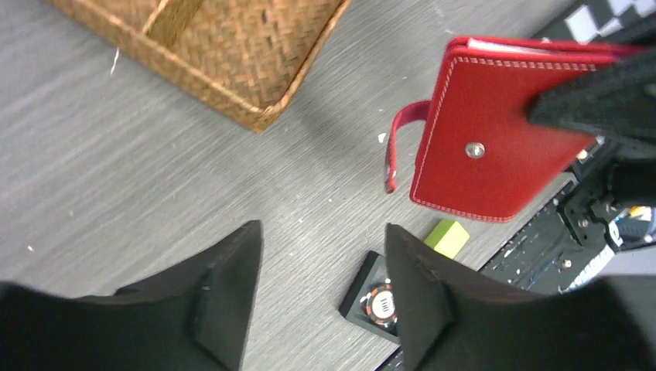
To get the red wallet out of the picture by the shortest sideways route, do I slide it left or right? right
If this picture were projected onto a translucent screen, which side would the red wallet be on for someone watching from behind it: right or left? left
